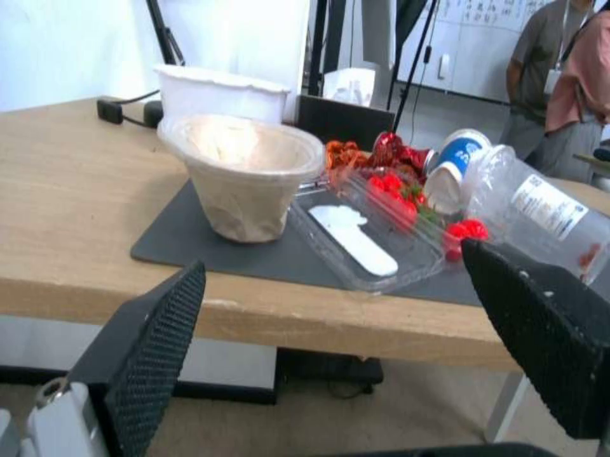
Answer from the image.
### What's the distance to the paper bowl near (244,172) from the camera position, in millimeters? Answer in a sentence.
From the lens, the paper bowl near (244,172) is about 200 mm away.

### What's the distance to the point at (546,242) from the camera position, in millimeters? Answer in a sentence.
From the lens, the point at (546,242) is about 323 mm away.

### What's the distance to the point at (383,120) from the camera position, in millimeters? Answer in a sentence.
From the lens, the point at (383,120) is about 718 mm away.

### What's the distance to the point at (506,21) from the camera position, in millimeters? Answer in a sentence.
From the lens, the point at (506,21) is about 2409 mm away.

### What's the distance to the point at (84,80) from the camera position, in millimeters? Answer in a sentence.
From the lens, the point at (84,80) is about 753 mm away.

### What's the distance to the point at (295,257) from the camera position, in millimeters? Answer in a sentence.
From the lens, the point at (295,257) is about 269 mm away.

